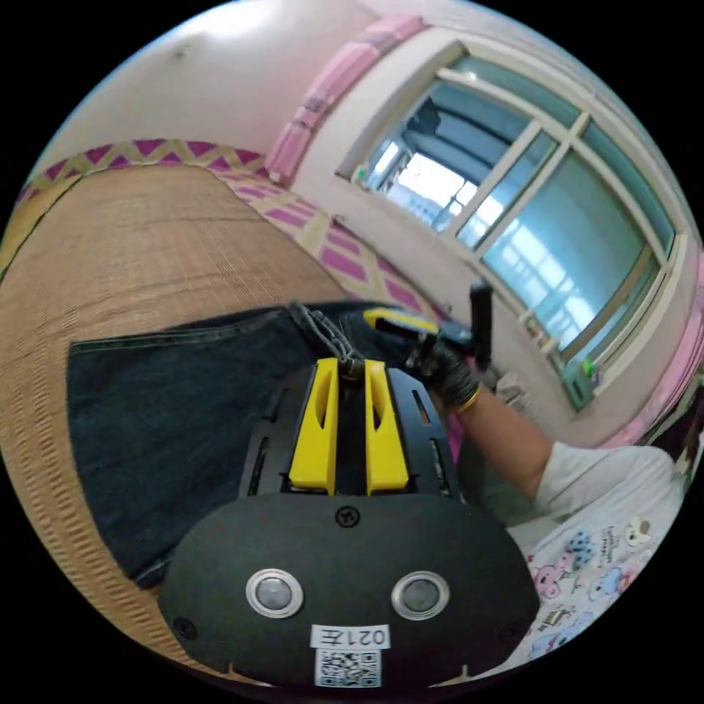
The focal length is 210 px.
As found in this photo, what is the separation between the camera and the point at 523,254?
83.1 cm

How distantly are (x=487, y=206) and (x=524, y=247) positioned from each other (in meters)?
0.306

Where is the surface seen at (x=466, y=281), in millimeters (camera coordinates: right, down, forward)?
(556, -387, 923)

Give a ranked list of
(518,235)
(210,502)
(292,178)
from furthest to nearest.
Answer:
(292,178)
(518,235)
(210,502)

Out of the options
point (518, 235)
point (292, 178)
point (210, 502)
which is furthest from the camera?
point (292, 178)

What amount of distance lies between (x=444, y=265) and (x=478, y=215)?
15.59 inches

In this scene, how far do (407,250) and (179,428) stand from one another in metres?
1.163

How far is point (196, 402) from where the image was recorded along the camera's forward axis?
5.62 inches

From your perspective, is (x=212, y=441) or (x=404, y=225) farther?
(x=404, y=225)

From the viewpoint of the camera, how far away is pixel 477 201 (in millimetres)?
813

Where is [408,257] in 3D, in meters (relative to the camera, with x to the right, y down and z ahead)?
(0.276, -0.541, 1.010)

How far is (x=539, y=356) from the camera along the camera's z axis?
2.684ft

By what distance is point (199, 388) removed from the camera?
0.152 meters

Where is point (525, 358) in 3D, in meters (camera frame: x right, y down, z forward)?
(0.870, 0.004, 0.858)

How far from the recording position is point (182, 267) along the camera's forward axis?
230mm

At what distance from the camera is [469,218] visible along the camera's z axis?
88.5cm

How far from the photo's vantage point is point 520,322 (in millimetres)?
840

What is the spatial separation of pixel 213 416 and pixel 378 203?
1290 millimetres

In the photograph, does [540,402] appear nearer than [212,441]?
No

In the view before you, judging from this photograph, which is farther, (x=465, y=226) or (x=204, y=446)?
(x=465, y=226)

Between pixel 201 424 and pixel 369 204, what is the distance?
1315mm

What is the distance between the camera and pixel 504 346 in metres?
0.896

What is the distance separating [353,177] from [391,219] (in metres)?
0.428
